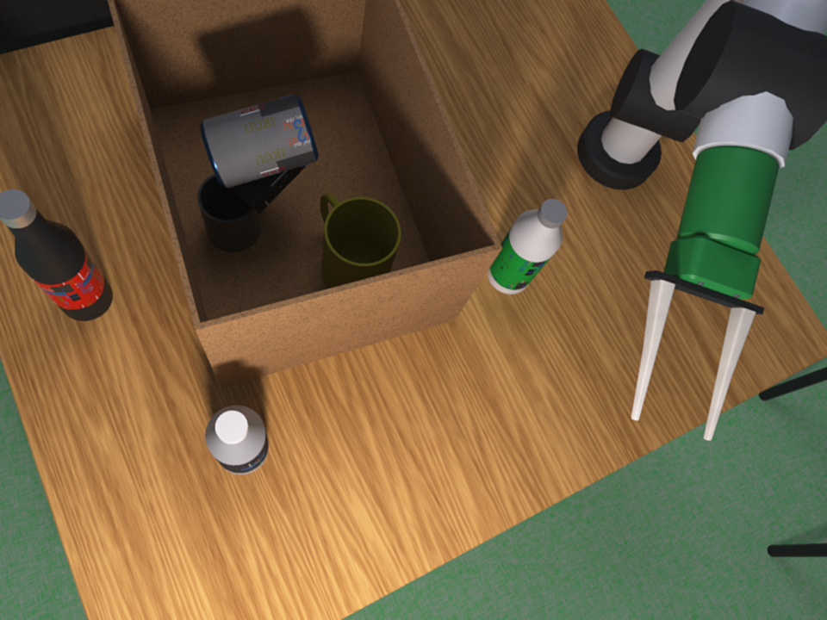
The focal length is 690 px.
| the bottle at pixel (528, 247) depth value | 79.1 cm |
| the mug at pixel (357, 239) distance from viewpoint | 89.0 cm |
| larger camera distance pixel (656, 145) or pixel (434, 307) | pixel (656, 145) |
